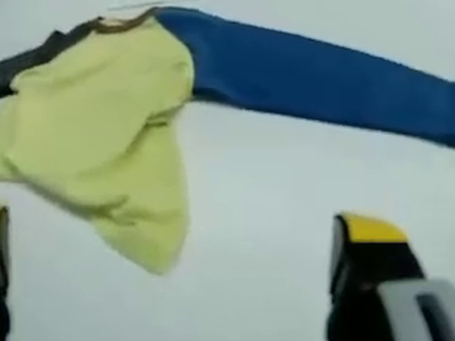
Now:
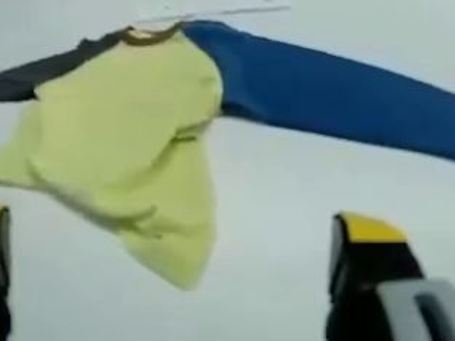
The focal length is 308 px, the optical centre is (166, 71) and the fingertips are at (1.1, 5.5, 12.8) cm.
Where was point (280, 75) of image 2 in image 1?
[252, 58]
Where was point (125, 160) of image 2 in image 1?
[98, 149]
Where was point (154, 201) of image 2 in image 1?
[127, 188]
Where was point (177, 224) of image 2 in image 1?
[151, 211]
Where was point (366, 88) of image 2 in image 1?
[341, 71]
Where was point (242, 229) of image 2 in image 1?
[216, 214]
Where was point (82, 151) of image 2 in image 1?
[56, 142]
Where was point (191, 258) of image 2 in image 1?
[165, 244]
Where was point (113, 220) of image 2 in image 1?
[87, 208]
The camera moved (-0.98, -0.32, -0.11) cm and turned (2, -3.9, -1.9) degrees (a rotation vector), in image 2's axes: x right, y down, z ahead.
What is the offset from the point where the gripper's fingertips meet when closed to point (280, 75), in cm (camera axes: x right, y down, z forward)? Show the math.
Match in image 1: (252, 58)
Lens distortion: small
With the camera's turn undone = (252, 58) rotated by (-2, 3.9, 1.9) degrees = (275, 72)
Disparity in x = 275 - 280 = -5 px, too small to triangulate
Depth by eye ≈ 34.7 cm
Right of the camera ≈ 13.5 cm
Down from the camera ≈ 0.5 cm
Offset = (right, down, depth) - fingertips = (13.5, 0.5, 34.7) - (1.1, 5.5, 12.8) = (12.4, -5.0, 21.9) cm
Between the fingers? no
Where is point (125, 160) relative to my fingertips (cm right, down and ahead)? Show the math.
Match in image 1: (98, 149)
Lens distortion: small
With the camera's turn undone = (98, 149) rotated by (-2, 3.9, 1.9) degrees = (116, 158)
Disparity in x = 116 - 125 = -9 px, too small to triangulate
Depth by eye ≈ 31.3 cm
Right of the camera ≈ -4.3 cm
Down from the camera ≈ 9.4 cm
Offset = (right, down, depth) - fingertips = (-4.3, 9.4, 31.3) - (1.1, 5.5, 12.8) = (-5.4, 3.9, 18.5) cm
Between the fingers? no
